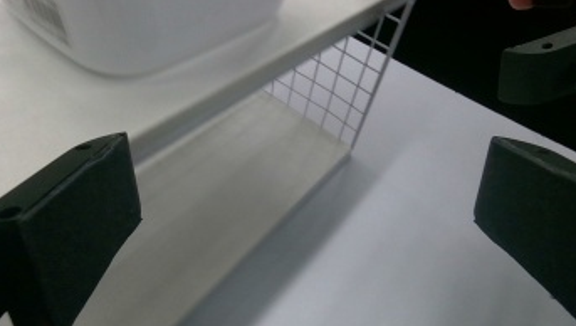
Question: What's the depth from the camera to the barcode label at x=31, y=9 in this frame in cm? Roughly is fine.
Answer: That's 14 centimeters.

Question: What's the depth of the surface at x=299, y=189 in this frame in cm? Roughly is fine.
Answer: That's 36 centimeters.

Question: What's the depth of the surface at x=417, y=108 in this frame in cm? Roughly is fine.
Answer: That's 50 centimeters.

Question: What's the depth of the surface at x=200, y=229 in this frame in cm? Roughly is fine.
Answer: That's 32 centimeters.

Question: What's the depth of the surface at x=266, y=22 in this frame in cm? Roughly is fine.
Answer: That's 19 centimeters.

